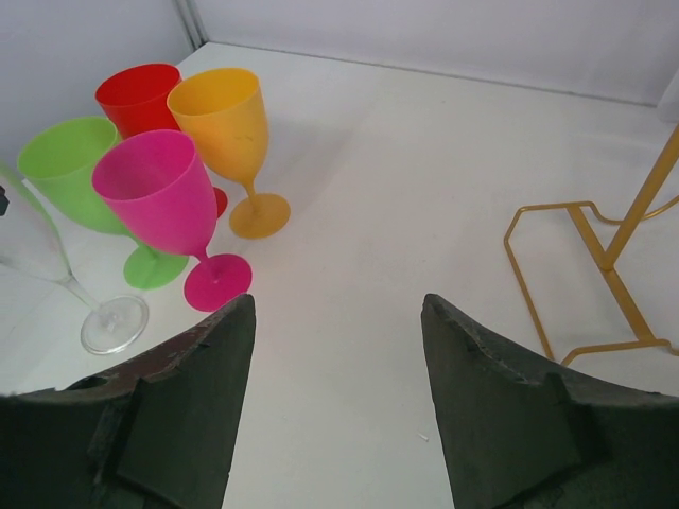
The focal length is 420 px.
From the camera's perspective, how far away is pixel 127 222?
0.316m

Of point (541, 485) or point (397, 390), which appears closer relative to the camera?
point (541, 485)

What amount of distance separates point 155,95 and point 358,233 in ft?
0.857

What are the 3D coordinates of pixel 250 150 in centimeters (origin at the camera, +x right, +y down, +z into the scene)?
(-8.8, -10.0, 39.5)

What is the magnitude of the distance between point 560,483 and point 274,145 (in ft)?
1.885

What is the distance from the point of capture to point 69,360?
0.408 m

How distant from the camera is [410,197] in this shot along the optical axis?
495 mm

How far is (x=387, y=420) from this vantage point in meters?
0.340

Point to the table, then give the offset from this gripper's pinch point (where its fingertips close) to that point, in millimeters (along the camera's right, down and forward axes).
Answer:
[403,159], offset (81, -140, 390)

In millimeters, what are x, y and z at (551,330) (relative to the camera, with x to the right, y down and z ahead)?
(188, 69, 372)

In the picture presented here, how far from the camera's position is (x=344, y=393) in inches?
14.07

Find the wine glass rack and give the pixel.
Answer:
[637, 207]

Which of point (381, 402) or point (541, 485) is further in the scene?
point (381, 402)

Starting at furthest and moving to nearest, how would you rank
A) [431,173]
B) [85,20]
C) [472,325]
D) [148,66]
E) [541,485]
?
1. [85,20]
2. [431,173]
3. [148,66]
4. [472,325]
5. [541,485]

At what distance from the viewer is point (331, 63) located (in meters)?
0.721

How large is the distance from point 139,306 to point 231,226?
0.135 m

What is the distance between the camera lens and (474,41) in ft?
2.048

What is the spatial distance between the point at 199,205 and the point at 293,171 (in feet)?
0.772

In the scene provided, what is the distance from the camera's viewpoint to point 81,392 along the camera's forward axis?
0.065 m
